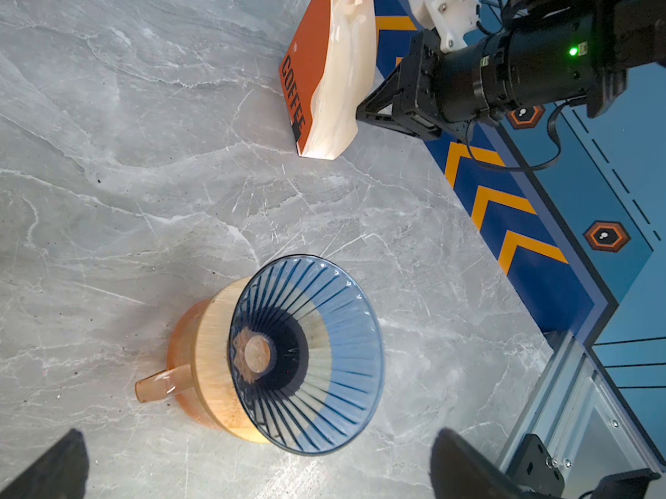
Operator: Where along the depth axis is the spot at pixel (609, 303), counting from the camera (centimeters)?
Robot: Roughly 61.9cm
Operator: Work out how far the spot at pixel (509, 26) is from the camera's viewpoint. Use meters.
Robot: Roughly 0.307m
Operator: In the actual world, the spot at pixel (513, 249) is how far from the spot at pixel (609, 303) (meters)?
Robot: Roughly 0.138m
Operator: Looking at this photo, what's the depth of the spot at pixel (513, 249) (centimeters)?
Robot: Roughly 66.9cm
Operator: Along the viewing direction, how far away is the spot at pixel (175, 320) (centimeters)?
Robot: Roughly 29.1cm
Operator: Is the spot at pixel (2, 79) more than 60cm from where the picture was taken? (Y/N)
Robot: N
